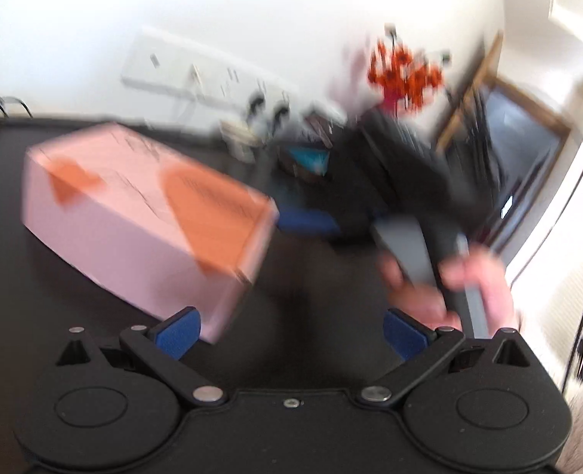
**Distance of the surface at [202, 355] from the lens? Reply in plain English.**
Looks like 6.7 inches.

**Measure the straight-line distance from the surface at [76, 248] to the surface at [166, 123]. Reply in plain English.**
The distance is about 16.0 inches.

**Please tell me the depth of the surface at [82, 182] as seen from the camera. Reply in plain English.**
About 5.7 inches from the camera.

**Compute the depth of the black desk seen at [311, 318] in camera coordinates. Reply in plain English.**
It's roughly 10.2 inches from the lens.

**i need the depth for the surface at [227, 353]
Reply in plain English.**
7.2 inches.

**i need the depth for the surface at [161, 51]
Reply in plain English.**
Approximately 14.7 inches.

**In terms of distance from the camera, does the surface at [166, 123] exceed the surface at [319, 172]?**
No.

